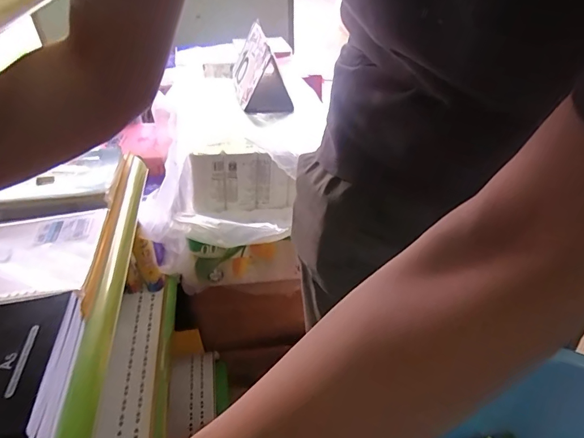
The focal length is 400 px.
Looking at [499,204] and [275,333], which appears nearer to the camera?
[499,204]

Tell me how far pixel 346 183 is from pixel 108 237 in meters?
0.296

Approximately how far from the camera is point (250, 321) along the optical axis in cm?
107.8

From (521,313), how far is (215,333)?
96.4cm

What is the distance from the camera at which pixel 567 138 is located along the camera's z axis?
167 mm

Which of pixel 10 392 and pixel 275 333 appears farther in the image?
pixel 275 333

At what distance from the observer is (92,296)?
0.416 m

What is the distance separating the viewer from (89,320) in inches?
15.70

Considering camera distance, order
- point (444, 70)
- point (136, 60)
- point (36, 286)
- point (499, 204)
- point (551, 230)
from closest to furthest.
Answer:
point (551, 230) < point (499, 204) < point (444, 70) < point (136, 60) < point (36, 286)

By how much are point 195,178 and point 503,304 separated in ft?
2.329

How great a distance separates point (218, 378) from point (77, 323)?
697mm

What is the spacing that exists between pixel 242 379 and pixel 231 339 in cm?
10.6

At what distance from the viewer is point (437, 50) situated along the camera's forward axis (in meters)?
0.270

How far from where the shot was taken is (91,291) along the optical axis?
1.376 feet

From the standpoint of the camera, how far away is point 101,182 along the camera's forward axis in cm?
54.4

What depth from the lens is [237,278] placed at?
33.67 inches

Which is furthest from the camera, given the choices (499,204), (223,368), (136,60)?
(223,368)

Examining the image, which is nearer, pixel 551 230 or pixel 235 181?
pixel 551 230

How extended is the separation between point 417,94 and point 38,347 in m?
0.398

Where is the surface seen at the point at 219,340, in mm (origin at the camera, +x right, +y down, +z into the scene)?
(-192, 323, 1043)

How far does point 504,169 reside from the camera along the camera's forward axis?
0.192 meters

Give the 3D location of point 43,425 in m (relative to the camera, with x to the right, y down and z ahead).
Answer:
(-0.187, 0.155, 0.291)

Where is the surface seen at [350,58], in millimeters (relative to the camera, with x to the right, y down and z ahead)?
(61, -167, 435)
